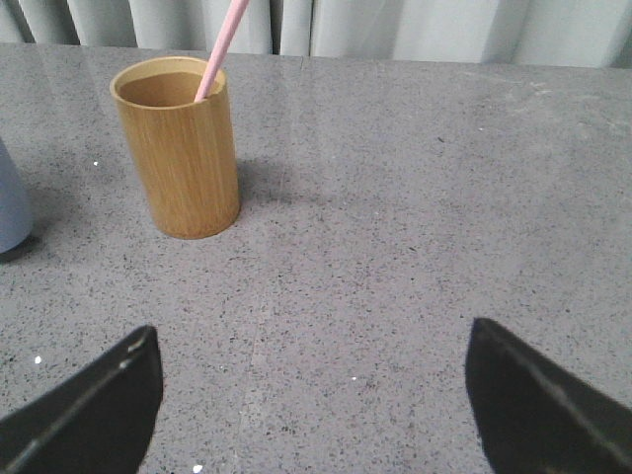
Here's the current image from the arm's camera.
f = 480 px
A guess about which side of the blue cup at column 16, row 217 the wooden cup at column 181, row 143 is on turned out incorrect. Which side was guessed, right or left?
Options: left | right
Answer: left
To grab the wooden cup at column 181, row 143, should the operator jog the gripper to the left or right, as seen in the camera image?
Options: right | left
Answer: left
